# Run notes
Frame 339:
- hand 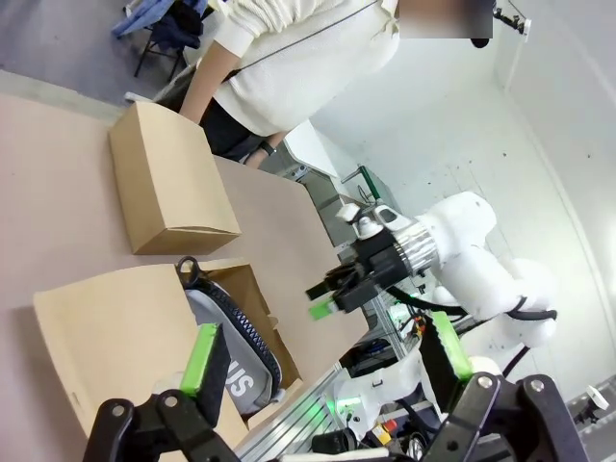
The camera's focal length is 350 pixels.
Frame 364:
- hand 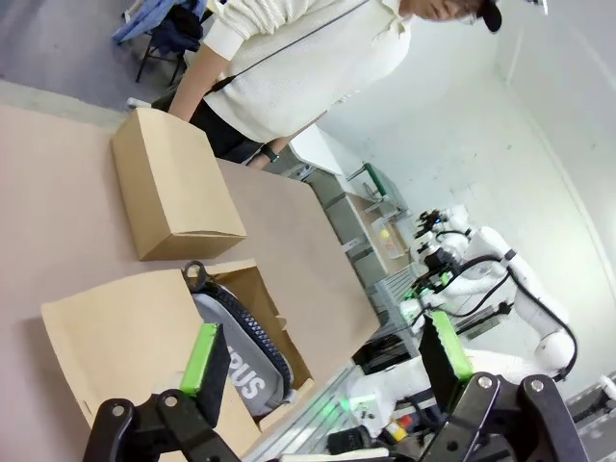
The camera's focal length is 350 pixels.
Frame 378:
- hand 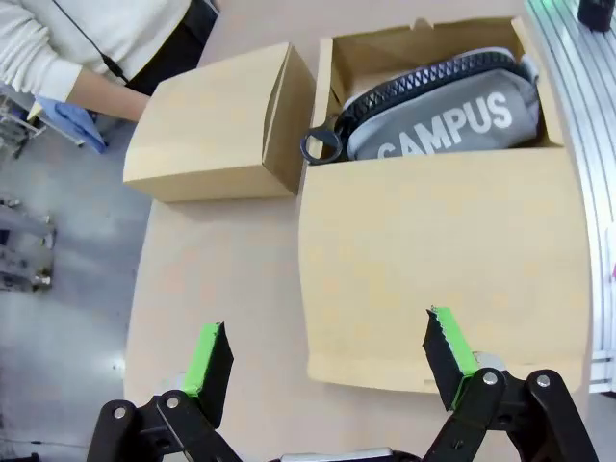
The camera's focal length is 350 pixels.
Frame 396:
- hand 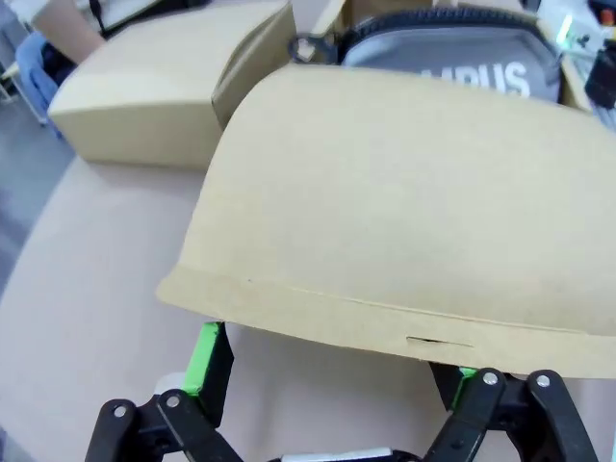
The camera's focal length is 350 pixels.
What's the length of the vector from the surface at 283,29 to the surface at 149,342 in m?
It's about 0.33 m.
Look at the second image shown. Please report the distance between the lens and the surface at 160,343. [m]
Roughly 0.36 m from the viewpoint.
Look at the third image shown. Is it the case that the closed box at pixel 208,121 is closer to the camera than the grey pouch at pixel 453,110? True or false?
false
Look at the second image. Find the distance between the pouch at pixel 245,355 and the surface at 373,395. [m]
0.64 m or so.
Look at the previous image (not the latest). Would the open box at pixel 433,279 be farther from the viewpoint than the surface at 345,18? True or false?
false
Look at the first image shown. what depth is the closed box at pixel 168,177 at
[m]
Roughly 0.50 m from the viewpoint.
